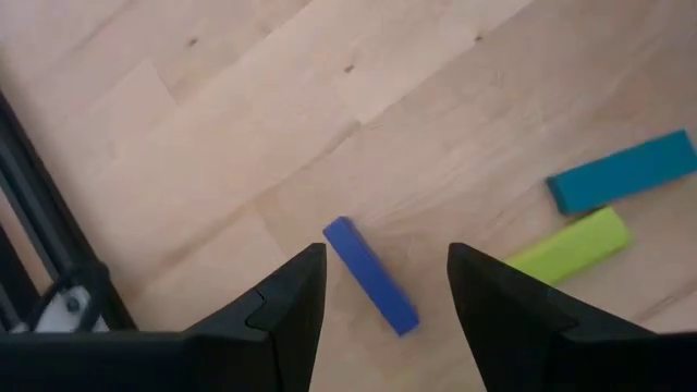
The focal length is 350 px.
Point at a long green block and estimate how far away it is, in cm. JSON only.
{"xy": [596, 235], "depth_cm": 19.8}
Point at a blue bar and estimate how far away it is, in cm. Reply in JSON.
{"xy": [388, 297], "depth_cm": 20.3}
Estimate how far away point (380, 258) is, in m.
0.227
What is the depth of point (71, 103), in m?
0.264
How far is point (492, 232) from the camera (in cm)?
21.8
